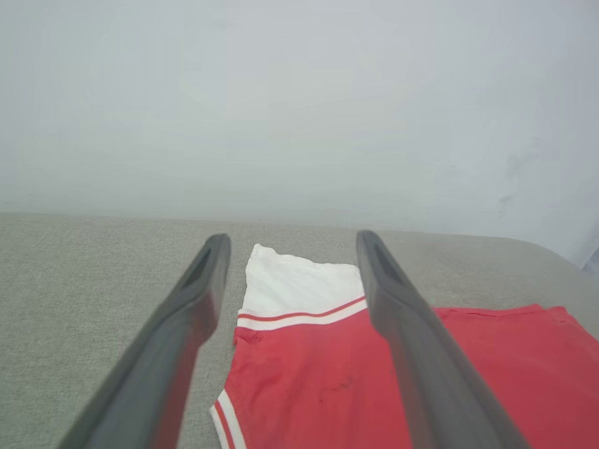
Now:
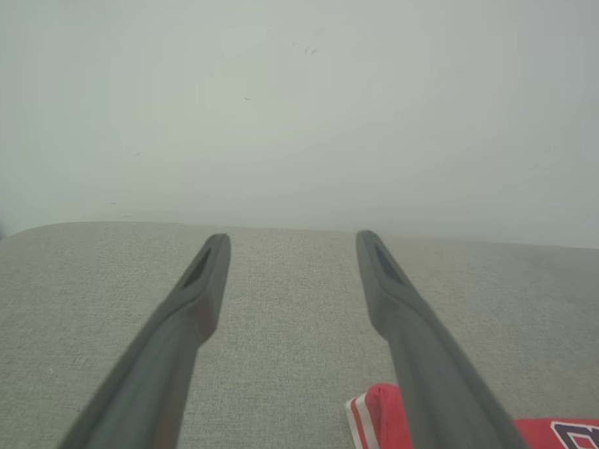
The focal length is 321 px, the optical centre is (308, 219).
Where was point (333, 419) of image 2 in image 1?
[208, 434]
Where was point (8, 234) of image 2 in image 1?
out of view
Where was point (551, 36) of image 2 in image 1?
[458, 37]
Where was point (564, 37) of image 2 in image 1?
[468, 39]
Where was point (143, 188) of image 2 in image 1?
[26, 171]
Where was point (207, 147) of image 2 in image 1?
[102, 127]
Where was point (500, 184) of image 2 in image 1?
[408, 176]
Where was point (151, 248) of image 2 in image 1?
[21, 247]
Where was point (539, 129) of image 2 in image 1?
[444, 126]
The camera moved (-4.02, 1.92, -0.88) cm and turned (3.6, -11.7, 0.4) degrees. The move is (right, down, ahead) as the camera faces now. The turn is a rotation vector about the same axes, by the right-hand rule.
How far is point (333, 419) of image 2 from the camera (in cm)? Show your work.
Match in image 1: (208, 434)
Lens distortion: small
Corrected for the turn = (208, 434) rotated by (-3.6, 11.7, -0.4) degrees = (275, 455)
Parallax in x = 275 - 333 = -58 px
Pixels from centre = 275 - 308 = -33 px
Depth = (focal length · move right - pixels from centre · move ahead) / parallax = (321 · (-4.02) - (-33) · (-0.88)) / (-58) = (-1290.42 - 29.04) / (-58) = -1319.46 / (-58) = 22.7 cm
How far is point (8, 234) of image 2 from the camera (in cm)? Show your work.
Match in image 1: out of view, so can't triangulate
Depth by eye ≈ 68.1 cm
